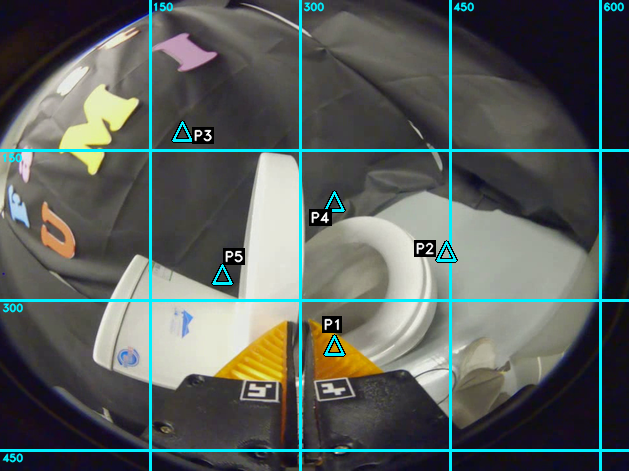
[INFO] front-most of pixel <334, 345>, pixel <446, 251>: pixel <334, 345>
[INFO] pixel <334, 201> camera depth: 1.112 m
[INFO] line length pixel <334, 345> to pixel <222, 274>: 1.182 m
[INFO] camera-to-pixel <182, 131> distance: 0.620 m
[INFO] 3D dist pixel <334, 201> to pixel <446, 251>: 0.644 m
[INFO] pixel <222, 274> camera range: 1.134 m
